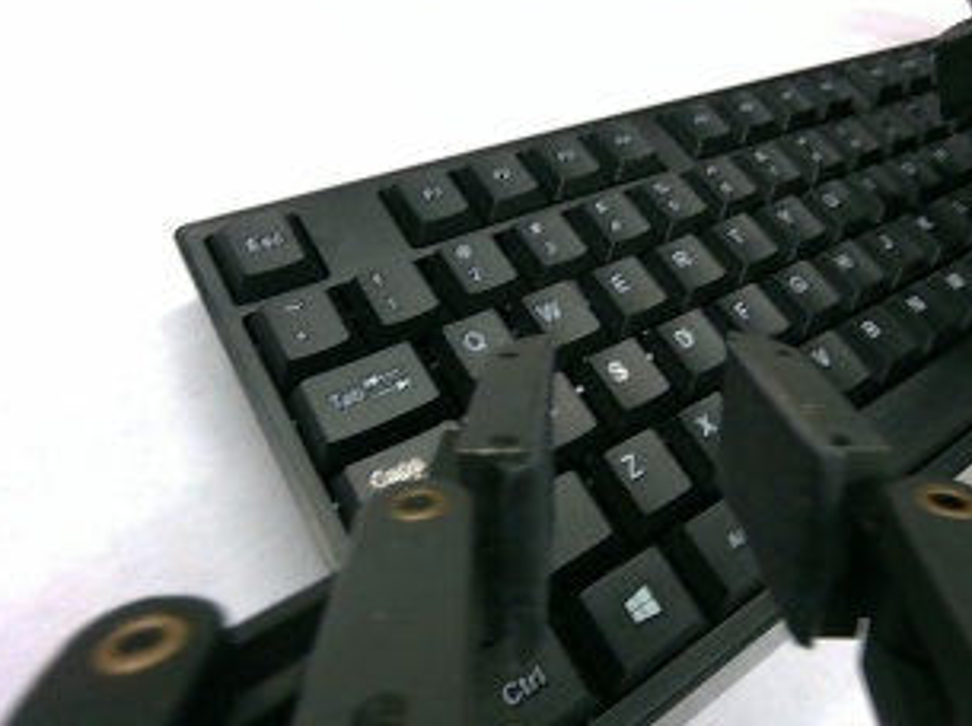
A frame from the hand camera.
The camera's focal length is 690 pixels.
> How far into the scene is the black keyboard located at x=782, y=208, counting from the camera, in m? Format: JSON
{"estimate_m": 0.19}
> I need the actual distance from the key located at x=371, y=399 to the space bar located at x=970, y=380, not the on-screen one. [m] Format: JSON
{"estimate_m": 0.14}
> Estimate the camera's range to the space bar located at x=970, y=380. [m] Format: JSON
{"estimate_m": 0.17}
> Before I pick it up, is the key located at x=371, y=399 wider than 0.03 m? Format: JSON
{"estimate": false}
